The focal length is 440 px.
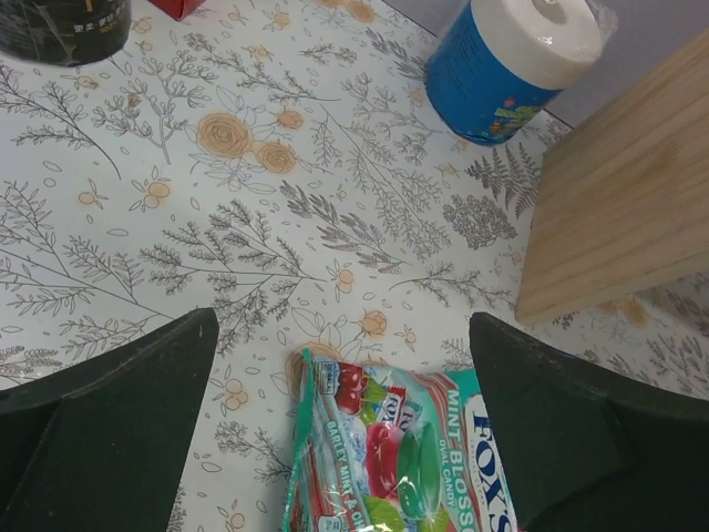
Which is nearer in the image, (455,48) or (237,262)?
(237,262)

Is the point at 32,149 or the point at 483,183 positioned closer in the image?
the point at 32,149

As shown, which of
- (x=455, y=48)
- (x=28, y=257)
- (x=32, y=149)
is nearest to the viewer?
(x=28, y=257)

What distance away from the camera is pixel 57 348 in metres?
0.234

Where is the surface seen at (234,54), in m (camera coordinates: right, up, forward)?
(-0.089, 0.172, 0.345)

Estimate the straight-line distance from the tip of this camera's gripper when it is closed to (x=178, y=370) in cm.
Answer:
5.5

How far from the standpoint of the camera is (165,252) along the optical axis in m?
0.272

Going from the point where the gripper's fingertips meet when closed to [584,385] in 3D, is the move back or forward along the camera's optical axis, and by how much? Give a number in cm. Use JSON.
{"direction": "back", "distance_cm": 6.6}

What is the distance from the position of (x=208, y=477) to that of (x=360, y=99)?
310 mm

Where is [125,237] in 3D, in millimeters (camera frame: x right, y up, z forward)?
(-136, 20, 267)

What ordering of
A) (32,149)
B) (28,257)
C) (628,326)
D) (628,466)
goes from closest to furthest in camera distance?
(628,466) < (28,257) < (32,149) < (628,326)

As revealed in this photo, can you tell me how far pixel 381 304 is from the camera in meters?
0.314

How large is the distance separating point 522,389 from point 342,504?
0.164 meters

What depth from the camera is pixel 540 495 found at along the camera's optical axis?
9.6 centimetres

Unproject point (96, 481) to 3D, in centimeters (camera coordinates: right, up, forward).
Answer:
(-4.6, -3.9, 7.9)

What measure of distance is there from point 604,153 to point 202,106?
31.7 centimetres

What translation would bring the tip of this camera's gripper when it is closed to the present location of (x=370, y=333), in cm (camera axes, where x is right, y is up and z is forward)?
(1.9, -2.6, 15.4)

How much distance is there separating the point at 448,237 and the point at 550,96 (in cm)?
14.9

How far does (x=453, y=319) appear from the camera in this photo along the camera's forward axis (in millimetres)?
332

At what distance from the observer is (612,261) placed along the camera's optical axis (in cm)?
28.7

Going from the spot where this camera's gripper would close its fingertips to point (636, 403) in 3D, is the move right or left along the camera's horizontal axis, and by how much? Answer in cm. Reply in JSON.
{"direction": "right", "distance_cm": 4.9}

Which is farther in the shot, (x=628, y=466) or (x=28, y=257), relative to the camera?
(x=28, y=257)

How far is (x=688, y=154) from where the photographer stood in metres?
0.269

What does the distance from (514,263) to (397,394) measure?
174 millimetres

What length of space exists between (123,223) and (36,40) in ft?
0.417

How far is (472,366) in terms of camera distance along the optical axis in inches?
12.67

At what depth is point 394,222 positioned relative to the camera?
344 mm
